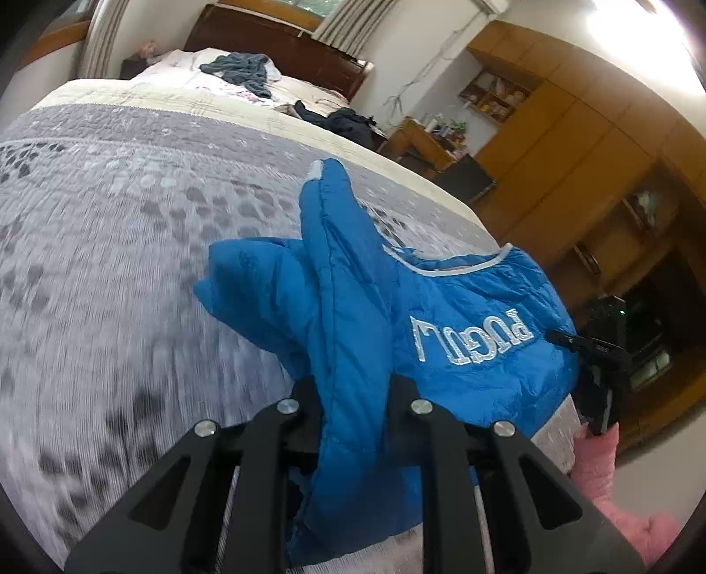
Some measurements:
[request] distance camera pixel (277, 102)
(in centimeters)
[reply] 155.7 cm
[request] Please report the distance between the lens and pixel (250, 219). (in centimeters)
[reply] 31.3 cm
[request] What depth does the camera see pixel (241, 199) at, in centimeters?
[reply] 32.2 cm
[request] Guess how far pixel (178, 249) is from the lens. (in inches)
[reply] 9.1 in
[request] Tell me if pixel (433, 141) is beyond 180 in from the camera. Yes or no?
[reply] no
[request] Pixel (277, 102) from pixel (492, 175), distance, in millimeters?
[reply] 1765 mm
